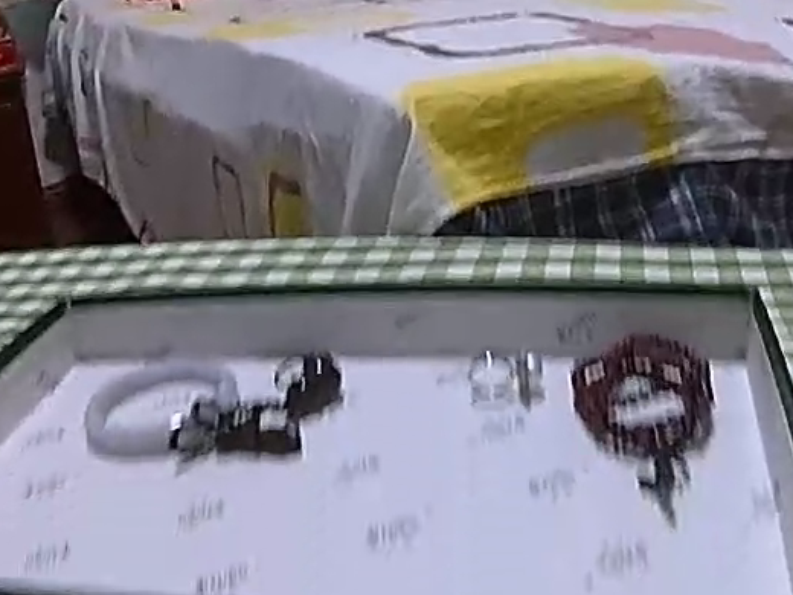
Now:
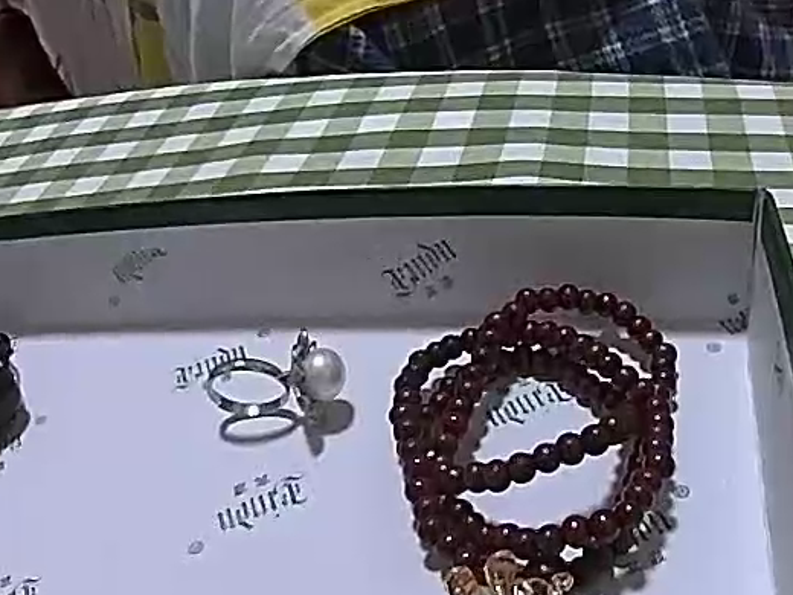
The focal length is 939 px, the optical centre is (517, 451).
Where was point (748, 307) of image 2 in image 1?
[748, 352]
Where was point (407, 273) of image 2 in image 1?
[568, 328]
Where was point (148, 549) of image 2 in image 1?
[445, 444]
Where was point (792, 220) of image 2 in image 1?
[771, 323]
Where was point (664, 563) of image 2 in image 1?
[711, 445]
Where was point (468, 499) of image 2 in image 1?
[613, 423]
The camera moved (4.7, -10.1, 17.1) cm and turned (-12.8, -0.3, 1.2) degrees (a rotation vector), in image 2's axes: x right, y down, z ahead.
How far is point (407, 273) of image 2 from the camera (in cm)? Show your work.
Same point in image 1: (568, 328)
Lens distortion: small
Without the rotation = (568, 328) rotated by (12.8, 0.3, -1.2) degrees = (571, 103)
Shift in y = 103 - 273 = -170 px
Pixels from centre = 103 - 451 = -348 px
Depth = (focal length × move down - pixels from centre × move ahead) / shift = (939 × (-10.1) - (-348) × 17.1) / (-170) = (-9483.9 - (-5950.8)) / (-170) = -3533.1 / (-170) = 20.8 cm
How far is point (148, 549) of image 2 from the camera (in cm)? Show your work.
Same point in image 1: (445, 444)
Lens distortion: too large to triangulate
Depth by eye ≈ 17.6 cm
